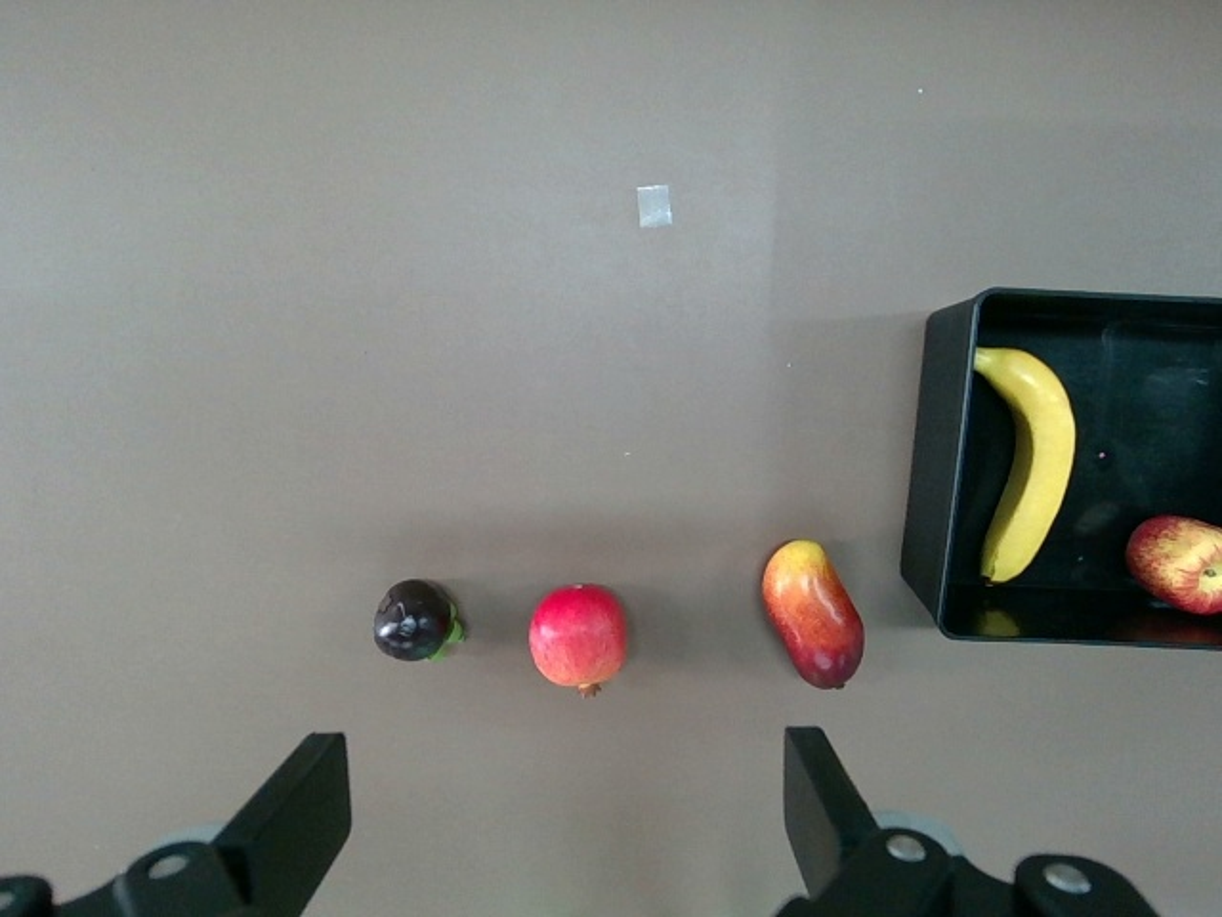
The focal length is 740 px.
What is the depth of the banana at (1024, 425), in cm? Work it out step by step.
Actual span ≈ 16.1 cm
Opposite edges: (1022, 350), (1030, 562)
Span in pixels = sqrt((1030 - 1022)^2 + (562 - 350)^2) = 212 px
Depth = focal length * actual span / span in pixels = 740 * 16.1 / 212 = 56.2 cm
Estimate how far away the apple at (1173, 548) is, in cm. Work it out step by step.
Actual span ≈ 6.8 cm
Opposite edges: (1173, 516), (1173, 606)
Span in pixels = 606 - 516 = 90 px
Depth = focal length * actual span / span in pixels = 740 * 6.8 / 90 = 55.9 cm
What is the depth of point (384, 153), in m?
0.56
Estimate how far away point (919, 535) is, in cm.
56.1
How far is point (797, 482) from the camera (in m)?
0.59
